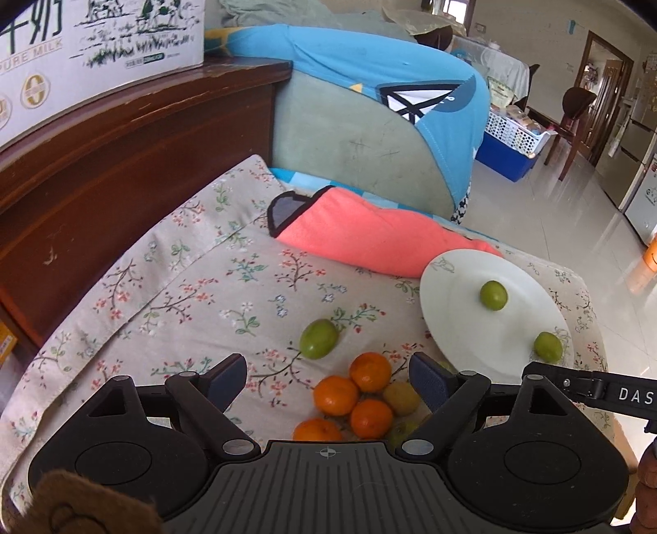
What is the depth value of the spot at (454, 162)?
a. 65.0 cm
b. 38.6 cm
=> b
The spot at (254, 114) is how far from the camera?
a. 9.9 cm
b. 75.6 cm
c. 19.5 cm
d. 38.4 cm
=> d
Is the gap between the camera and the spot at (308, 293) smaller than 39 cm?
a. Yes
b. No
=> a
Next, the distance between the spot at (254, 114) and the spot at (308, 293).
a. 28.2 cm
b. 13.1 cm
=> a
